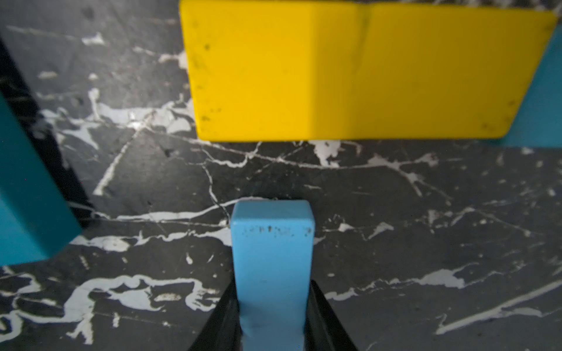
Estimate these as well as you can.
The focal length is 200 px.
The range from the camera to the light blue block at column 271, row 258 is 6.9 cm.
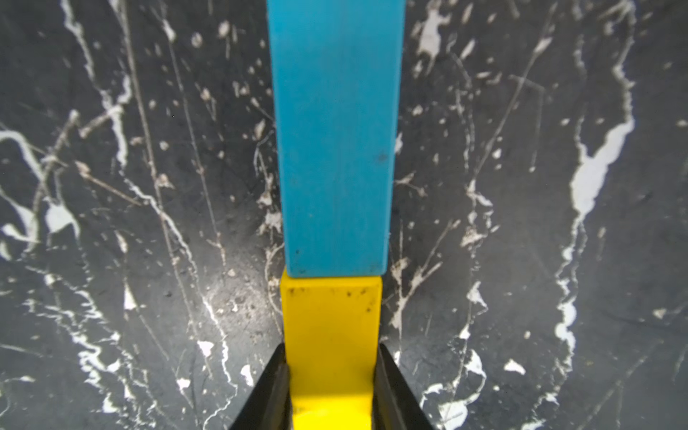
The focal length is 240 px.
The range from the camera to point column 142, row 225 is 7.9 cm.
